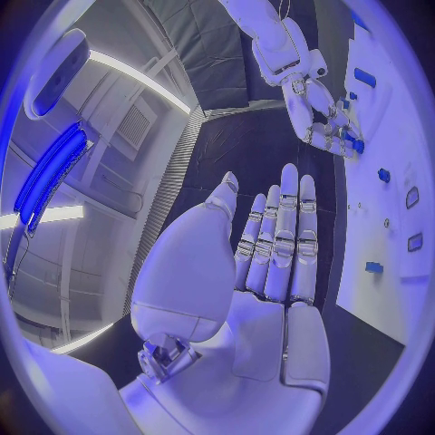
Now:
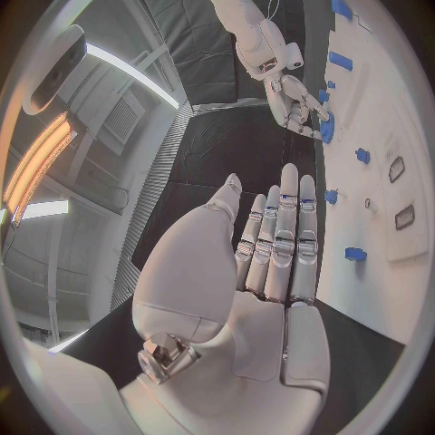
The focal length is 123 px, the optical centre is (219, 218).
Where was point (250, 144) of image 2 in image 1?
[264, 149]
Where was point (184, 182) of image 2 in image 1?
[199, 187]
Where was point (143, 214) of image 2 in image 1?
[158, 218]
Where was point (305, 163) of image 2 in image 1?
[321, 171]
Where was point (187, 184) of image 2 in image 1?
[201, 189]
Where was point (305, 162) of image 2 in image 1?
[321, 170]
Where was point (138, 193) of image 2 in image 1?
[152, 198]
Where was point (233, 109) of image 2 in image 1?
[245, 113]
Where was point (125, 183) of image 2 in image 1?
[139, 188]
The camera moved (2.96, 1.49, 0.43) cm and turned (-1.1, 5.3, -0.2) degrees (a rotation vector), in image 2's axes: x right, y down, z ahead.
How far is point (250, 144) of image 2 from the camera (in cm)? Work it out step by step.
Match in image 1: (264, 149)
Lens distortion: too large to triangulate
Depth by eye ≈ 88.2 cm
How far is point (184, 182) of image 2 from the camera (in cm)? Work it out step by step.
Match in image 1: (199, 187)
Lens distortion: too large to triangulate
Depth by eye ≈ 108.0 cm
